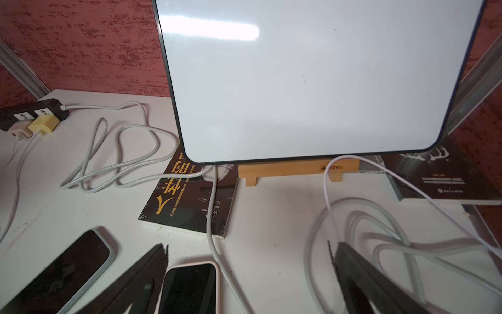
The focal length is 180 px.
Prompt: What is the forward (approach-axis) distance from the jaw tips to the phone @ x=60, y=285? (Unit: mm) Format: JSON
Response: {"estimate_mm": 76}

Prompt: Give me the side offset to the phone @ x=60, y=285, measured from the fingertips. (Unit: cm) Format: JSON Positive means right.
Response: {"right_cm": -25.9}

